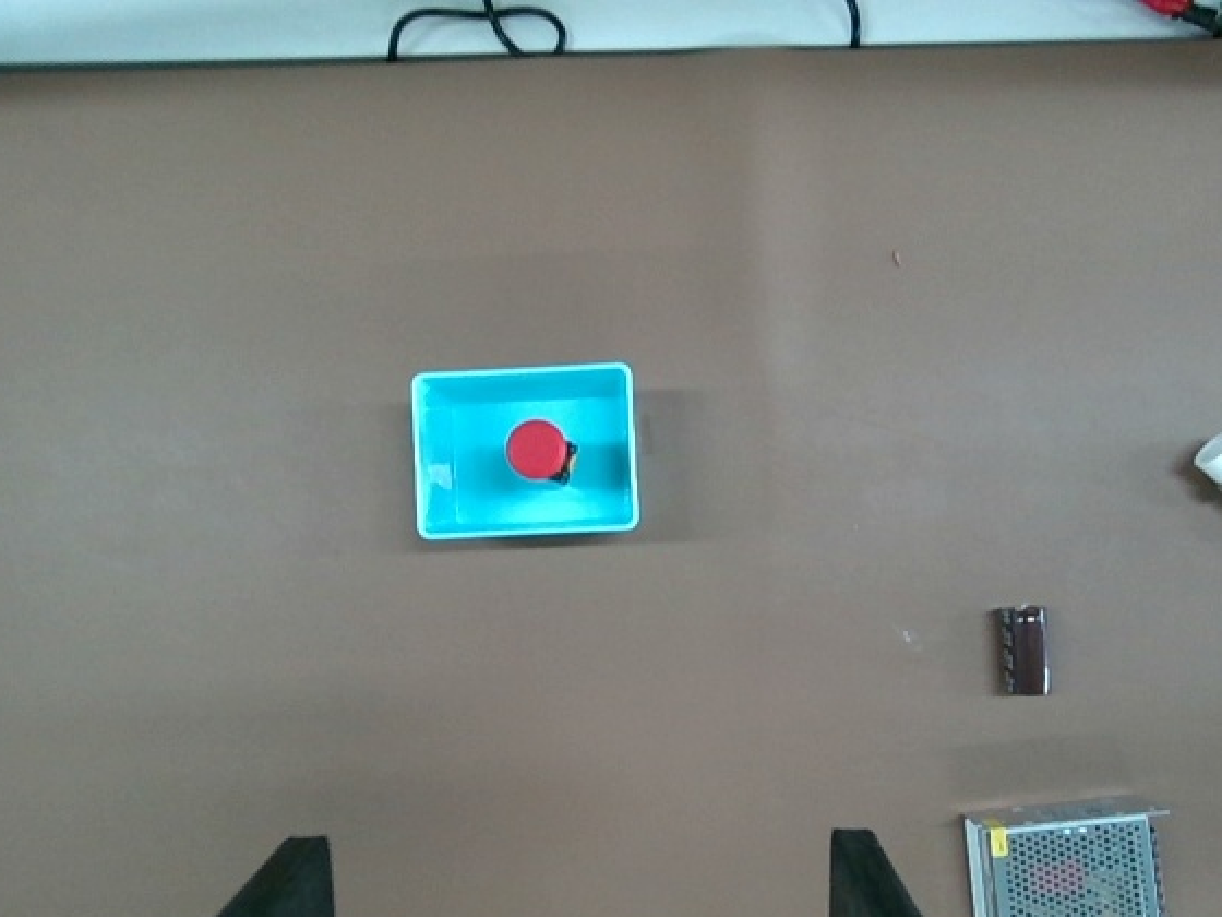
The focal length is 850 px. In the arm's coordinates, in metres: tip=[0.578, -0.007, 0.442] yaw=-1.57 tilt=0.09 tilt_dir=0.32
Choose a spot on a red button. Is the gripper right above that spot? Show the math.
Red button: at (537, 448)
Where the gripper would land: (645, 619)
Gap right in the image ≈ -0.065 m
Gap up in the image ≈ 0.117 m
Image right, in the arm's axes = (cos(yaw), sin(yaw)) = (cos(-1.57), sin(-1.57)) = (0.001, -1.000)
Image up, in the arm's axes = (-sin(yaw), cos(yaw)) = (1.000, 0.001)
Move = gap right · image right + gap up · image up = -0.065 · (0.001, -1.000) + 0.117 · (1.000, 0.001) = (0.117, 0.065) m
Target = tip + move = (0.578, -0.007) + (0.117, 0.065) = (0.695, 0.058) m
Distance to move = √(0.117² + 0.065²) = 0.134 m
Lined up (within 0.02 m)? 0.134 ≥ 0.02, so no
